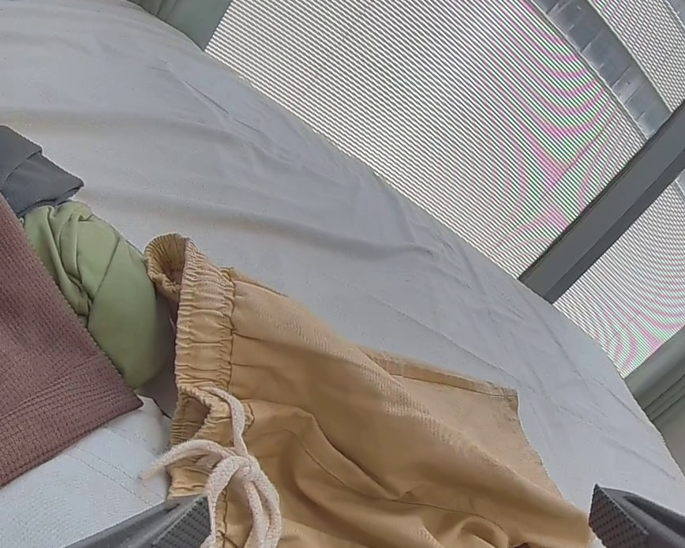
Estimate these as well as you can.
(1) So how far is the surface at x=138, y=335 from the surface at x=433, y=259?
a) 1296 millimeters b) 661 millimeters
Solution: b
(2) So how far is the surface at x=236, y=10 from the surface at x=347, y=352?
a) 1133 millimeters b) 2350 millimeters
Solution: a
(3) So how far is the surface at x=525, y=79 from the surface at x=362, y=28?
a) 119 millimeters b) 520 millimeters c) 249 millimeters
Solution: b
